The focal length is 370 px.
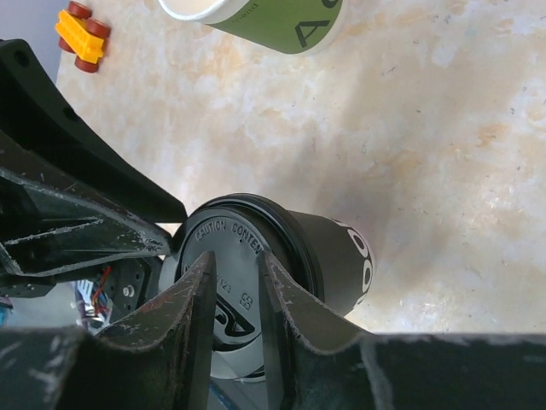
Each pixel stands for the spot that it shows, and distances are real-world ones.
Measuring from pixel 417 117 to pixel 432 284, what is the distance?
0.336ft

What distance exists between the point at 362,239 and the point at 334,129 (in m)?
0.081

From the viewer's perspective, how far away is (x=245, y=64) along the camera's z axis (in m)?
0.318

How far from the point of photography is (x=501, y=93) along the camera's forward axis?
0.682 feet

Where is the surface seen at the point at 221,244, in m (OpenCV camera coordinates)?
(-0.023, 0.018, 0.165)

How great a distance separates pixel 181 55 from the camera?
37.1 centimetres

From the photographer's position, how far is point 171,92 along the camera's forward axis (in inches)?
14.94

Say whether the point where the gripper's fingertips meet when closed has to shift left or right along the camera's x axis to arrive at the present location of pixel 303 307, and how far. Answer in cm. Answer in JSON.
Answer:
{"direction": "right", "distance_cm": 2.2}

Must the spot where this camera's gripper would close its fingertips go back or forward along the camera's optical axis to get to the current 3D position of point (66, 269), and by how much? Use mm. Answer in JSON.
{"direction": "forward", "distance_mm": 34}

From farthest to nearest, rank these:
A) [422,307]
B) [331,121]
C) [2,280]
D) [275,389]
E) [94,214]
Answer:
1. [2,280]
2. [331,121]
3. [422,307]
4. [94,214]
5. [275,389]

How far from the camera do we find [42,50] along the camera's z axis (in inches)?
22.45

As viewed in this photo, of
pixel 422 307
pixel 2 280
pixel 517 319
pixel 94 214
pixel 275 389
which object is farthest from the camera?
pixel 2 280

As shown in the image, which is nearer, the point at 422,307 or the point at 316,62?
the point at 422,307

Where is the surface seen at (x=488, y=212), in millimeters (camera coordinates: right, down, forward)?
(119, 4, 211)

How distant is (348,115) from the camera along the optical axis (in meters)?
0.261

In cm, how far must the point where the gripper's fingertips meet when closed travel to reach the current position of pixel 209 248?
2.6

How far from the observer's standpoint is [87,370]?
0.037m

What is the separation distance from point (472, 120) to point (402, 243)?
0.268 ft

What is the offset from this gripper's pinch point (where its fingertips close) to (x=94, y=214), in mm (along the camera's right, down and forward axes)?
(-70, -17, 20)

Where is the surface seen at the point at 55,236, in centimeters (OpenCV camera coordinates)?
(-11.0, 1.6, 17.8)

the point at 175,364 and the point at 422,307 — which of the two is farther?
the point at 422,307

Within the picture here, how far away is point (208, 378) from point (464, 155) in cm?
18.3

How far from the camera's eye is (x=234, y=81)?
0.326 m

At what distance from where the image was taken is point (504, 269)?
206mm

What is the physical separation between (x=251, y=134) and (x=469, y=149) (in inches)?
6.50

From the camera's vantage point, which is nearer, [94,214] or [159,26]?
[94,214]

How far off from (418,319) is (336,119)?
0.143 metres
